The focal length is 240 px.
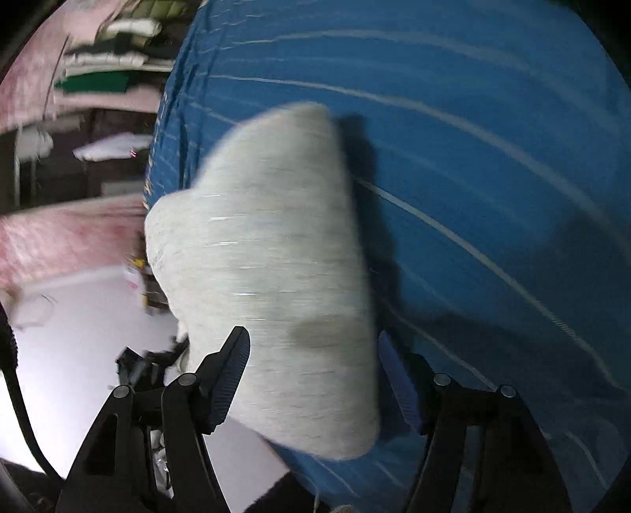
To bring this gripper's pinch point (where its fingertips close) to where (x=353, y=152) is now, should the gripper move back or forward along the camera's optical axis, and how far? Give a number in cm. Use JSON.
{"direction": "forward", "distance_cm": 4.1}

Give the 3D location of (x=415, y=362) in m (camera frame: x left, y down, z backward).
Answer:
(-0.042, 0.038, -0.091)

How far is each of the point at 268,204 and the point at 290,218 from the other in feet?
0.06

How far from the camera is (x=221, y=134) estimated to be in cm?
28.6

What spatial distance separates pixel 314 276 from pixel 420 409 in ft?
0.33

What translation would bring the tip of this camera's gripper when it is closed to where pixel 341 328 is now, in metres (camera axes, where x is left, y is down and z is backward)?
(-0.016, -0.001, -0.021)

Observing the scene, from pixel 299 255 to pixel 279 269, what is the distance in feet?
0.05

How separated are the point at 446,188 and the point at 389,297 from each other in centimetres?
8.8

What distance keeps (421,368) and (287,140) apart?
0.15 meters

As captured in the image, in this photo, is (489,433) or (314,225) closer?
(489,433)

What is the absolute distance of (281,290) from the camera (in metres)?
0.15

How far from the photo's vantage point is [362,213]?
0.18 m

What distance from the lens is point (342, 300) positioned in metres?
0.15

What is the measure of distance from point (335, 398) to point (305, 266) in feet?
0.31

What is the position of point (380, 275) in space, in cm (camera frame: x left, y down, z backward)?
(-4.9, 0.3, -17.6)

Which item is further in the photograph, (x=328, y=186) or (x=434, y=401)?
(x=328, y=186)

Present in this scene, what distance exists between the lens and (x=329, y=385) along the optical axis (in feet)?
0.50

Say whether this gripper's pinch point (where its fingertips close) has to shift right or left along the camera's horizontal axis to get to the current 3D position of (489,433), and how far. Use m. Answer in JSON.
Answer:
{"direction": "right", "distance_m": 0.059}

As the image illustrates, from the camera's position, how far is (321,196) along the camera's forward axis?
148mm

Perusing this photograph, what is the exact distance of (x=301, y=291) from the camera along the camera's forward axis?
151 millimetres

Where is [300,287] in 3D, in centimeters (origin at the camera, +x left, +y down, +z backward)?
(0.8, 1.0, -15.1)

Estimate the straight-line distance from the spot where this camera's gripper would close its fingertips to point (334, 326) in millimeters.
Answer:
24

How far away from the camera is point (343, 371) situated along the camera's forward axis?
15.3 centimetres

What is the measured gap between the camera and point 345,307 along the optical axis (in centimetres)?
15.0
